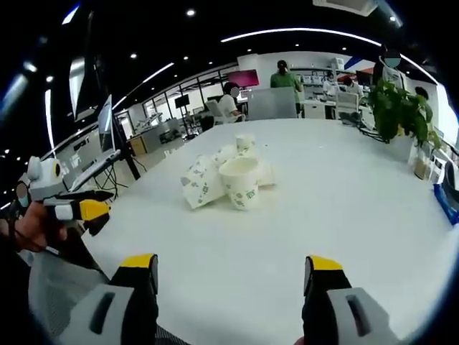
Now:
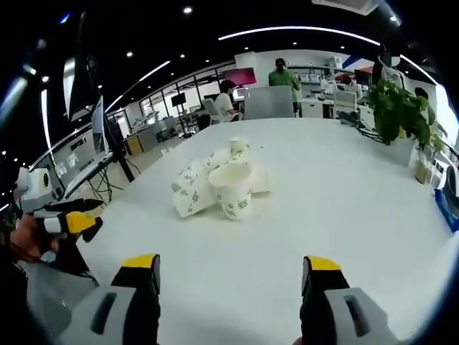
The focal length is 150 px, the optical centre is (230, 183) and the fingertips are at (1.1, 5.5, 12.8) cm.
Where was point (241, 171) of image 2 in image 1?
[249, 162]
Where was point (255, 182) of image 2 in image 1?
[262, 176]
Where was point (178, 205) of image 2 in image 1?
[189, 196]
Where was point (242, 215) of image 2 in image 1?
[250, 206]
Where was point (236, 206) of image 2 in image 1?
[244, 196]
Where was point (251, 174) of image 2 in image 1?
[258, 167]
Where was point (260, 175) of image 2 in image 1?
[266, 170]
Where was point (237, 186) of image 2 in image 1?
[246, 175]
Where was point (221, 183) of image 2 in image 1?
[231, 174]
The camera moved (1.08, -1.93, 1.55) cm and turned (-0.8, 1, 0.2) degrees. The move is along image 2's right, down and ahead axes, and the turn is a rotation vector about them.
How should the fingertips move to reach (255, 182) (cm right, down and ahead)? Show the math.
Match in image 1: (262, 176)
Lens distortion: small
With the camera's turn undone = (262, 176) rotated by (0.8, -1, -0.2) degrees = (259, 174)
Shift in y = 174 − 182 = -8 px, too small to triangulate
Depth by eye ≈ 28.5 cm
Right of the camera = (x − centre x) × depth ÷ focal length = (255 − 230) × 28.5 ÷ 150 = 4.8 cm
Down from the camera = (y − centre y) × depth ÷ focal length = (182 − 183) × 28.5 ÷ 150 = -0.2 cm
Offset = (right, down, depth) − fingertips = (4.8, -0.2, 28.5) − (1.1, 5.5, 12.8) = (3.7, -5.7, 15.7) cm
Between the fingers? no
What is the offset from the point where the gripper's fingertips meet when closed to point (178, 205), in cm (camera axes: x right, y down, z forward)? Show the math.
Match in image 1: (189, 196)
Lens distortion: small
With the camera's turn undone = (189, 196) rotated by (0.8, -1, -0.2) degrees = (186, 194)
Shift in y = 194 − 205 = -11 px
Pixels from centre = 194 − 183 = 11 px
Depth = (focal length × move down − pixels from centre × move ahead) ÷ shift = (150 × (-1.93) − 11 × 1.55) ÷ (-11) = (-289.5 − 17.05) ÷ (-11) = -306.55 ÷ (-11) = 27.9 cm
Right of the camera ≈ -10.0 cm
Down from the camera ≈ 4.1 cm
Offset = (right, down, depth) − fingertips = (-10.0, 4.1, 27.9) − (1.1, 5.5, 12.8) = (-11.1, -1.4, 15.1) cm
Between the fingers? no
